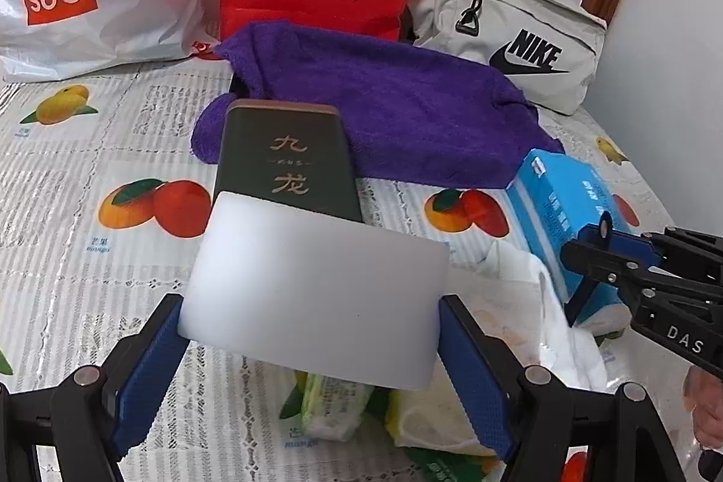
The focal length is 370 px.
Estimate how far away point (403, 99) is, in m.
0.394
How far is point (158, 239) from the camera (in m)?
0.231
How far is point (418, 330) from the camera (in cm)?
10.3
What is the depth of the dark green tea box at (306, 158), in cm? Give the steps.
Actual span ≈ 7.9 cm
Edge pixels: (220, 144), (353, 166)
Span in the image = √((353 − 220)² + (166 − 144)²) = 135 px
Distance from the camera = focal length × actual span / span in the image = 370 × 7.9 / 135 = 21.7 cm
